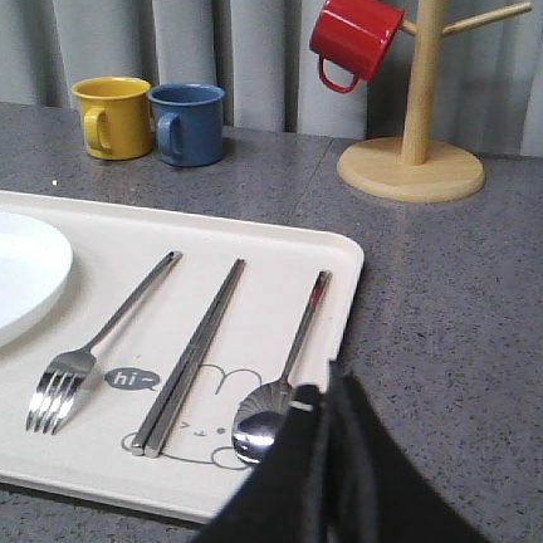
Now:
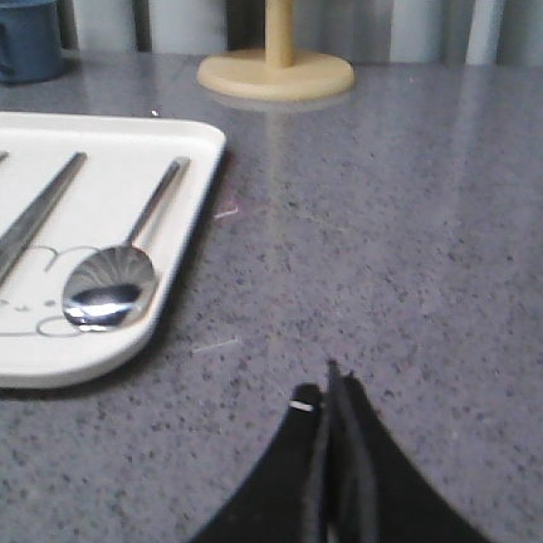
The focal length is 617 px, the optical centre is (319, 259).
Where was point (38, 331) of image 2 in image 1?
[213, 460]
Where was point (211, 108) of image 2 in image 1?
[350, 208]
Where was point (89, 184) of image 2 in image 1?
[248, 296]
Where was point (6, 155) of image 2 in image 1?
[181, 256]
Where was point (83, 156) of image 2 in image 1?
[243, 263]
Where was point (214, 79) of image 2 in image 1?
[353, 175]
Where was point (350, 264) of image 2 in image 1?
[472, 417]
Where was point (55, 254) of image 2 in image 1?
[223, 375]
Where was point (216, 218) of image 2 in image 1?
[353, 345]
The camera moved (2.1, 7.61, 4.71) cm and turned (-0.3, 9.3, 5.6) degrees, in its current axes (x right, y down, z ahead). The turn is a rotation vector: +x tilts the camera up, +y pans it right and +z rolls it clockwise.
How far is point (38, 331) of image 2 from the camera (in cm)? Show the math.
Match in image 1: (213, 460)
Lens distortion: small
Corrected for the turn = (213, 460) rotated by (0.3, -9.3, -5.6) degrees = (128, 479)
Shift in y = 479 − 331 = 148 px
Pixels from centre = 479 − 259 = 220 px
Depth = (focal length × move down − pixels from centre × move ahead) / shift = (617 × 7.61 − 220 × 4.71) / 148 = (4695.37 − 1036.2) / 148 = 3659.17 / 148 = 24.7 cm
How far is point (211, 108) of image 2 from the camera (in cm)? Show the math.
Match in image 1: (350, 208)
Lens distortion: small
Corrected for the turn = (350, 208) rotated by (0.3, -9.3, -5.6) degrees = (244, 207)
Shift in y = 207 − 108 = 99 px
Pixels from centre = 207 − 259 = -52 px
Depth = (focal length × move down − pixels from centre × move ahead) / shift = (617 × 7.61 − (-52) × 4.71) / 99 = (4695.37 − (-244.92)) / 99 = 4940.29 / 99 = 49.9 cm
